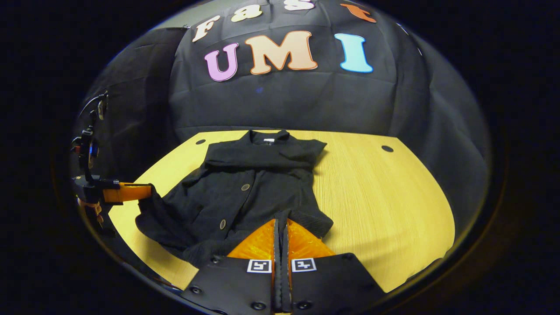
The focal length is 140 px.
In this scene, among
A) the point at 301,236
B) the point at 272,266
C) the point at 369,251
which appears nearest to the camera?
the point at 272,266

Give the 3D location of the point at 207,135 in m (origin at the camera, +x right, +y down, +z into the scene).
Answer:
(-0.376, -0.221, 0.701)

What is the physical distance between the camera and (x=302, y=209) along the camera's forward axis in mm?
248

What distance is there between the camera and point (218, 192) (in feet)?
1.000

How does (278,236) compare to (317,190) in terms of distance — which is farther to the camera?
(317,190)

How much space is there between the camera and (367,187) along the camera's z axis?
0.281m

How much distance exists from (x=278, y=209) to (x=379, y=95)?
2.411 ft

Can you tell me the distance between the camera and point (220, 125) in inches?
34.07

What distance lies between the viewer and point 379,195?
0.839ft

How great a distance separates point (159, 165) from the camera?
1.503ft

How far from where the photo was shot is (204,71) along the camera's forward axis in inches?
25.39

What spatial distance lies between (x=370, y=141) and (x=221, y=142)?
1.942 ft

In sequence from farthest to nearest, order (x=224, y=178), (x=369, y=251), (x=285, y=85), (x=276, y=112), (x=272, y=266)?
1. (x=276, y=112)
2. (x=285, y=85)
3. (x=224, y=178)
4. (x=369, y=251)
5. (x=272, y=266)

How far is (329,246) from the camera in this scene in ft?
0.616

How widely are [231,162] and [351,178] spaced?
11.75 inches

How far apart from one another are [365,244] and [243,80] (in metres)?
0.916

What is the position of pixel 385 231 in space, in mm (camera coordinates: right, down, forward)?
(195, 123, 181)

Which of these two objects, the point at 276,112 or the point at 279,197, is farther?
the point at 276,112

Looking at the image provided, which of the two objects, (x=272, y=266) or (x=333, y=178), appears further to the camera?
(x=333, y=178)

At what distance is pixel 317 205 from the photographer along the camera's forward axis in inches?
10.05

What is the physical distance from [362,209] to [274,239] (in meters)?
0.215

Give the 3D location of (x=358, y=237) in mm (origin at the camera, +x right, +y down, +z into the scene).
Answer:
(136, 125, 189)

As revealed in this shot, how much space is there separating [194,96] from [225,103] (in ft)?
0.987
